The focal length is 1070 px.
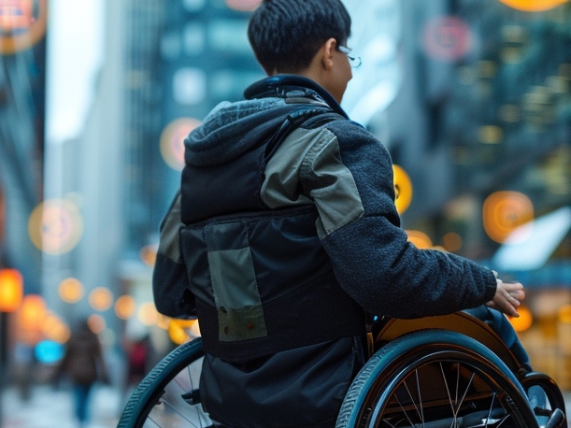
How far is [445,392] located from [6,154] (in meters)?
49.9

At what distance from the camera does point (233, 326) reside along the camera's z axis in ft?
9.83

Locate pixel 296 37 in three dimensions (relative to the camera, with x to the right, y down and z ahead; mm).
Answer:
(36, -547, 3363)

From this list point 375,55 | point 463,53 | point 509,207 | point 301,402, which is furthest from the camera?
point 375,55

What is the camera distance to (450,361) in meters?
2.98

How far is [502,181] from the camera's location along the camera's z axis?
4010 centimetres

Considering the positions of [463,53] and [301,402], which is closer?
[301,402]

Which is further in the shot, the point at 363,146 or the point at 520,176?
the point at 520,176

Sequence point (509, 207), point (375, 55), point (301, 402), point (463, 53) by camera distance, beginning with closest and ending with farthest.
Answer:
point (301, 402) → point (509, 207) → point (463, 53) → point (375, 55)

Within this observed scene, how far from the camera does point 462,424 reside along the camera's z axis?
306cm

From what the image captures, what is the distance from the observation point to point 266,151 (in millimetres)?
3024

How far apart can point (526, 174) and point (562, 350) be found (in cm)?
632

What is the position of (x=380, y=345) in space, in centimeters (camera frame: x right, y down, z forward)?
(27, 37, 297)

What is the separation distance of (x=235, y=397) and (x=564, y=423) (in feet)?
3.39

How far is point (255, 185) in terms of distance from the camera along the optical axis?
9.90 feet

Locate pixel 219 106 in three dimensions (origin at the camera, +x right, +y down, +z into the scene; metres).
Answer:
(-0.21, -0.34, 3.40)

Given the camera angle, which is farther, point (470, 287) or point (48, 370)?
point (48, 370)

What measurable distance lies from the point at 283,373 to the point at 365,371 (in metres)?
0.27

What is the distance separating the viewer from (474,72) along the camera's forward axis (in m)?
43.3

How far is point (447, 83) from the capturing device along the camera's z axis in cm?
4802

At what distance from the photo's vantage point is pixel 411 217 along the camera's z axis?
179ft

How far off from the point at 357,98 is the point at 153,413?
51.9 m

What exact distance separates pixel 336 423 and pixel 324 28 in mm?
1292
